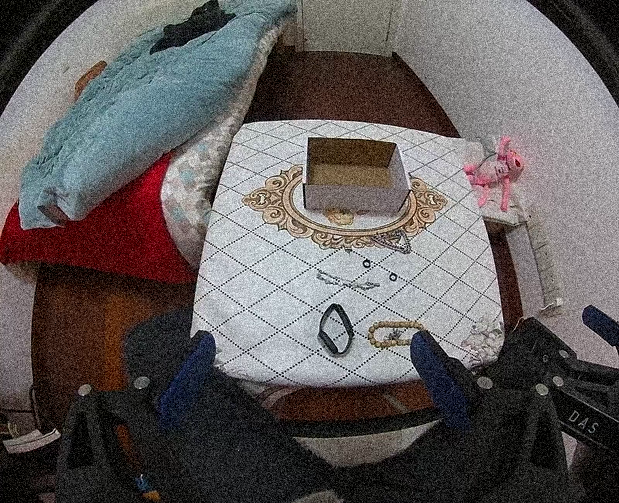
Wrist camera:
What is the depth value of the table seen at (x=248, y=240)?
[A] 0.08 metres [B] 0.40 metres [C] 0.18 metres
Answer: B
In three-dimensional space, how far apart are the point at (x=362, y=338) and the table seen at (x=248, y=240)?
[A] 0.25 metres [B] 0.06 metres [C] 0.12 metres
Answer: A
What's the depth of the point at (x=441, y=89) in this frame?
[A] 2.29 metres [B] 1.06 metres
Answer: B
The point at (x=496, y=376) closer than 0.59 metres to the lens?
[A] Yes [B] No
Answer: A
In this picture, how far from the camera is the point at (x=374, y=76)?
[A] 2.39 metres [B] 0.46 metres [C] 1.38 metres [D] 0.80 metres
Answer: C
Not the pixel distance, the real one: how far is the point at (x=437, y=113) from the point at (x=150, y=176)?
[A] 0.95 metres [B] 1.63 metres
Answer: B
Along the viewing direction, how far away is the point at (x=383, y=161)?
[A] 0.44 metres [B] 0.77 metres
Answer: A
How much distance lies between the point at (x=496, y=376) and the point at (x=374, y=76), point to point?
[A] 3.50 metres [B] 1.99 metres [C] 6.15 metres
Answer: B
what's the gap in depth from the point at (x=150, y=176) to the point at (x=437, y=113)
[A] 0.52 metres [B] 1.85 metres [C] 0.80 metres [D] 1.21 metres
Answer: C
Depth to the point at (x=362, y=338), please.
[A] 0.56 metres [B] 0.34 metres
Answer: B
